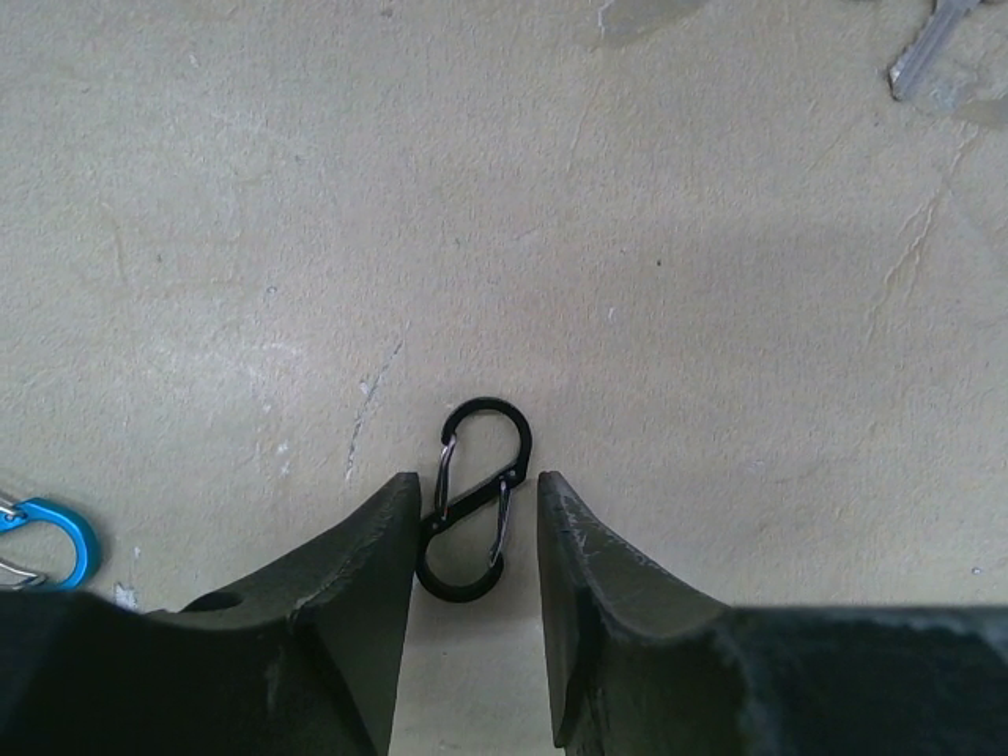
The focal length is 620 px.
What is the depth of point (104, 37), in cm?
14.1
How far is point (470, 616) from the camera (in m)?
0.156
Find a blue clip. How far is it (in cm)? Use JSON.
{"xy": [40, 539], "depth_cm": 14.5}
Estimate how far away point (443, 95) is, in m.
0.148
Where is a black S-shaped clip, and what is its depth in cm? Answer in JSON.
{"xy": [473, 500], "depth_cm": 15.3}
